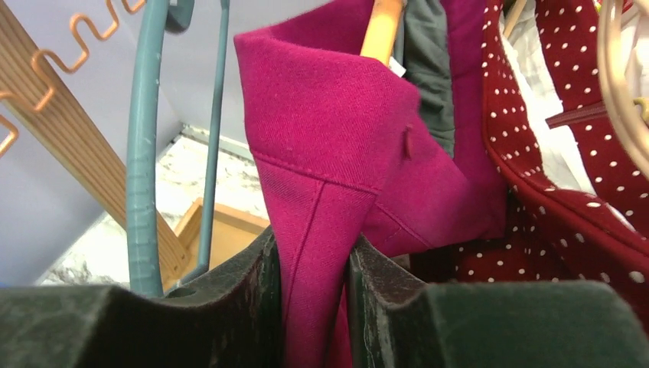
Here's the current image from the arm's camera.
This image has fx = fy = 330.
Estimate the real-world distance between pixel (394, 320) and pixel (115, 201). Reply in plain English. Estimated: 44.3 centimetres.
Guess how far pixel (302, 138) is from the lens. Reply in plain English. It's 9.4 centimetres away.
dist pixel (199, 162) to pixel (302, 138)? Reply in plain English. Looks like 68.8 centimetres.
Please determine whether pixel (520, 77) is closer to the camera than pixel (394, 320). No.
